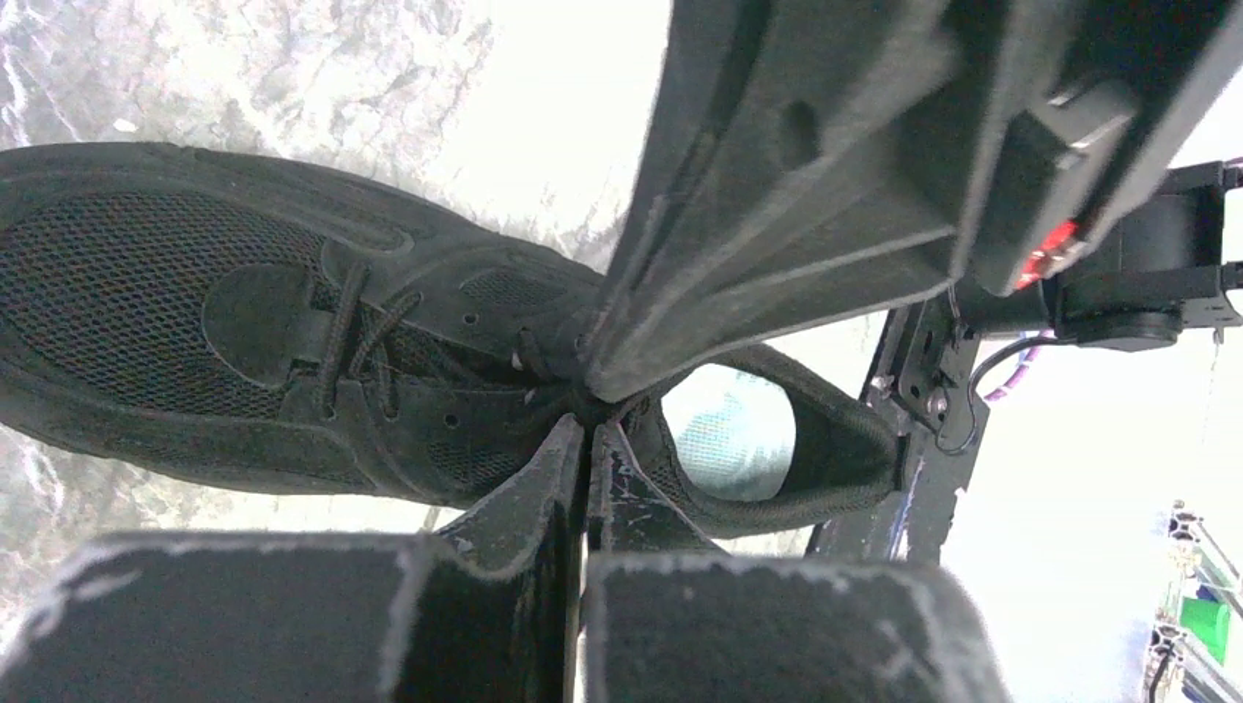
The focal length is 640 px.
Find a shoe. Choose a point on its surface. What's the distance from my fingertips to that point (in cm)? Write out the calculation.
Where the fingertips would meet: pixel (594, 430), depth ~ 14.9 cm
Shoe: pixel (270, 322), depth ~ 14.8 cm
Ahead = object depth - fingertip depth = 14.8 - 14.9 = -0.1 cm
Right of the fingertips ~ -7.6 cm
Down from the fingertips ~ -2.5 cm
Distance = sqrt(ahead**2 + right**2 + down**2) = sqrt((-0.1)**2 + (-7.6)**2 + (-2.5)**2) = 8.0 cm
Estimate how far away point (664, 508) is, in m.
0.091
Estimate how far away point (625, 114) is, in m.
0.291
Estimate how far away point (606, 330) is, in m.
0.131
